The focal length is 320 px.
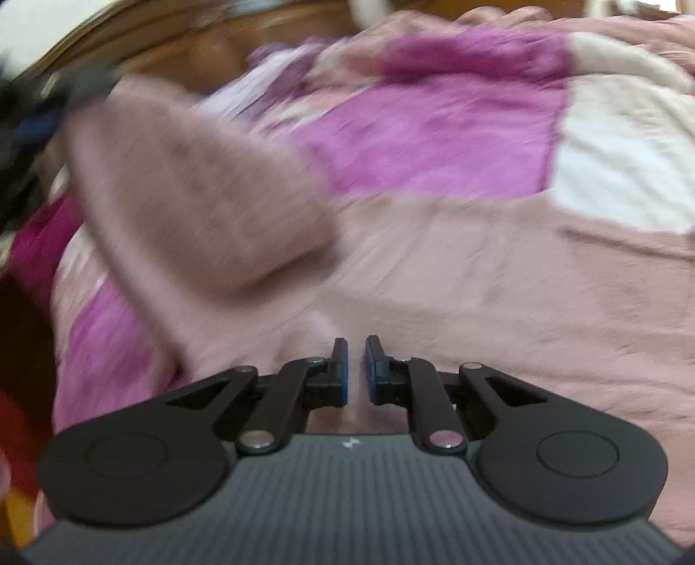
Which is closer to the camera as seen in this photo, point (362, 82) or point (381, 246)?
point (381, 246)

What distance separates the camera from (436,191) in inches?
11.00

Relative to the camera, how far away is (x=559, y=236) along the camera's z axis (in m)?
0.201

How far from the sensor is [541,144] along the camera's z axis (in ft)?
1.022

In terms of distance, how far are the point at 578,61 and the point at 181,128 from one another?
64.3 cm

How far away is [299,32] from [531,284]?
1558 millimetres

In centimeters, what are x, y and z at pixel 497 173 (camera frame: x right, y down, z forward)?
(14.2, -9.3, 28.5)

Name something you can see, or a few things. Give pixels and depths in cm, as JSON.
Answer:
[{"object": "small dusty-pink knit garment", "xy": [435, 278], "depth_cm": 20.1}]

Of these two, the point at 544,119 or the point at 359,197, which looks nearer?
the point at 359,197

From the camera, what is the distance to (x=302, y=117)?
58.2 centimetres

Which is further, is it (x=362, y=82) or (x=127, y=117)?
(x=362, y=82)

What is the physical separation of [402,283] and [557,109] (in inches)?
15.97

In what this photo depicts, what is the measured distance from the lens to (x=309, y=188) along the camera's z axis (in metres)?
0.187

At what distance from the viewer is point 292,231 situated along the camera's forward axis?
0.619ft

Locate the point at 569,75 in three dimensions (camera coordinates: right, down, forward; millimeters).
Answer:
(407, -362, 424)

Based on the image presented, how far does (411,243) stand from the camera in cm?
22.9

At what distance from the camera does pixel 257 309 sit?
7.76 inches

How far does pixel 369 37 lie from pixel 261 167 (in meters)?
0.910
